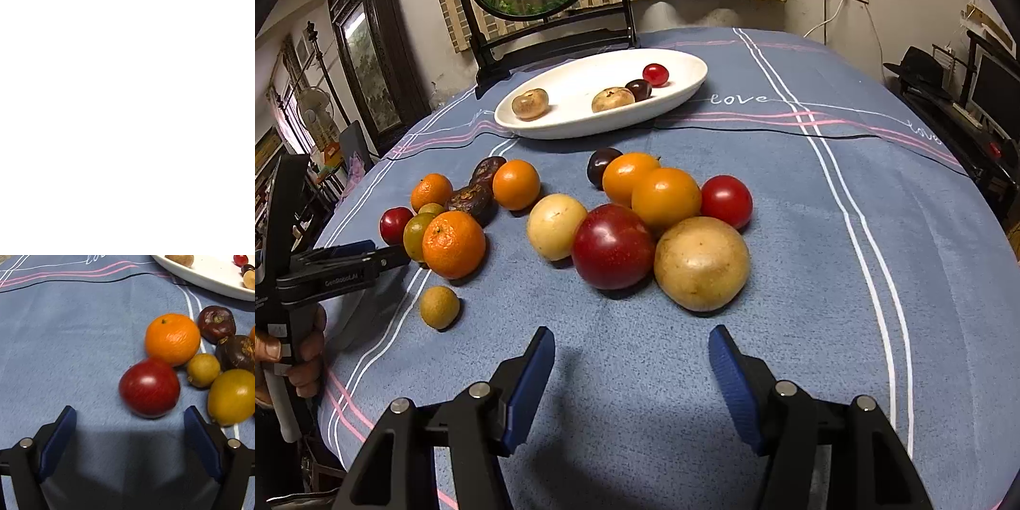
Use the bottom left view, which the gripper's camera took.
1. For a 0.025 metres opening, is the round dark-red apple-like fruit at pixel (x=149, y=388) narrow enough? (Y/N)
N
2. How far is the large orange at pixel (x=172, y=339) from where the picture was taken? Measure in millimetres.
It's about 122 millimetres away.
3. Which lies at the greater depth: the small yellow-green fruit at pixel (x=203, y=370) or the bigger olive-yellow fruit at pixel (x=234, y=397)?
That's the small yellow-green fruit.
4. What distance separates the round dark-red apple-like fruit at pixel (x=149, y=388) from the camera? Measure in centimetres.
It's 9.9 centimetres away.
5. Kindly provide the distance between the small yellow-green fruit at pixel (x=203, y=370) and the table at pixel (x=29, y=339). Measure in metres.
About 0.169 metres apart.
